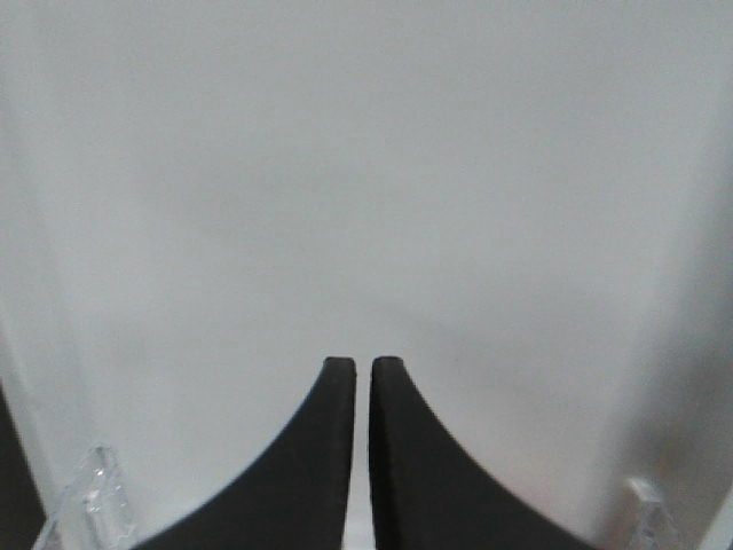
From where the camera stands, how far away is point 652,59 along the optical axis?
181mm

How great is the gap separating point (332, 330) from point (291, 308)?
19 mm

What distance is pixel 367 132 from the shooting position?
19.5 centimetres

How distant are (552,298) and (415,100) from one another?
0.091 meters

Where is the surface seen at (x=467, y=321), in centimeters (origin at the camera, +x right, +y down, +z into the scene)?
(4.0, 2.5, 22.2)

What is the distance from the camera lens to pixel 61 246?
219 mm

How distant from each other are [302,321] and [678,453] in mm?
163

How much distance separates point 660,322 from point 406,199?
0.108m

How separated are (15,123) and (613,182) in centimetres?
20.9

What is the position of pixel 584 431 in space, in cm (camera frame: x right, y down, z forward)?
(9.3, 7.4, 24.2)

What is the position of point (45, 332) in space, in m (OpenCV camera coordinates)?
(-0.129, 0.031, 0.230)

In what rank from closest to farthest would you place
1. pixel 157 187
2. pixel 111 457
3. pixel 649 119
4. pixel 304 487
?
pixel 304 487 → pixel 649 119 → pixel 157 187 → pixel 111 457

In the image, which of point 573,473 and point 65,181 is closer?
point 65,181

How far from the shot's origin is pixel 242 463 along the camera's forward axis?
10.40 inches

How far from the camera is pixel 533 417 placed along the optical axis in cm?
24.1

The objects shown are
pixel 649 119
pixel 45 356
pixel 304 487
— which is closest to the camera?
pixel 304 487

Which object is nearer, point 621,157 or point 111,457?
point 621,157

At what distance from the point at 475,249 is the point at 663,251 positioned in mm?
67

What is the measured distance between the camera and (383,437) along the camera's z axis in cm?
8.2

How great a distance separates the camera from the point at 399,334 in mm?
228

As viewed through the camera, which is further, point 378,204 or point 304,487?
point 378,204

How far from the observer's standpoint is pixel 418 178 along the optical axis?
200 millimetres

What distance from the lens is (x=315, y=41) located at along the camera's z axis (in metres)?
0.184
